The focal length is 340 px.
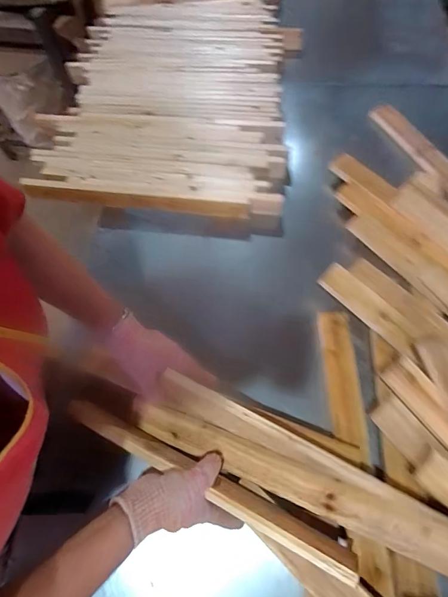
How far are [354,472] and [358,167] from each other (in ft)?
2.040

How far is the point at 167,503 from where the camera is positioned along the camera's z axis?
405 millimetres

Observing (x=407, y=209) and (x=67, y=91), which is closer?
(x=407, y=209)

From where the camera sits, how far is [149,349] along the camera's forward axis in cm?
51.6

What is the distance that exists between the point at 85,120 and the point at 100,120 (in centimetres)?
4.1

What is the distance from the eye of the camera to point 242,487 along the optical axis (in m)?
0.483

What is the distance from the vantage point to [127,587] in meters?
0.481

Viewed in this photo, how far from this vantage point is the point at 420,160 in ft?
2.560

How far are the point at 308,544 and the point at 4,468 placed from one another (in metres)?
0.351

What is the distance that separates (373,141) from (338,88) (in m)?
0.251

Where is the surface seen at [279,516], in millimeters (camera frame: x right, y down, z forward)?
(72, 280, 432)

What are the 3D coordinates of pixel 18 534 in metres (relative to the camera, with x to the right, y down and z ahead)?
(-0.318, 0.366, 0.520)

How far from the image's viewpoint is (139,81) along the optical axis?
0.933 metres

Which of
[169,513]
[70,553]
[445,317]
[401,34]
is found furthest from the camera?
[401,34]

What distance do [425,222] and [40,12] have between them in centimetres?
153.3

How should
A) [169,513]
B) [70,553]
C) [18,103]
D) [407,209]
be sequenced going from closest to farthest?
1. [70,553]
2. [169,513]
3. [407,209]
4. [18,103]

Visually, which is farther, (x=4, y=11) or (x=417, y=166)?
(x=4, y=11)

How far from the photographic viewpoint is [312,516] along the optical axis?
485mm

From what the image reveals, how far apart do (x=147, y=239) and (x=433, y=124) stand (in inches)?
31.22

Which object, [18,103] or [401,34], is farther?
[18,103]

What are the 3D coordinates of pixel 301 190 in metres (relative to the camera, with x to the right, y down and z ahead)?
(0.182, -0.253, 0.782)

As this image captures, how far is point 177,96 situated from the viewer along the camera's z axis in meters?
0.888

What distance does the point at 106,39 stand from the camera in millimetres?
1042
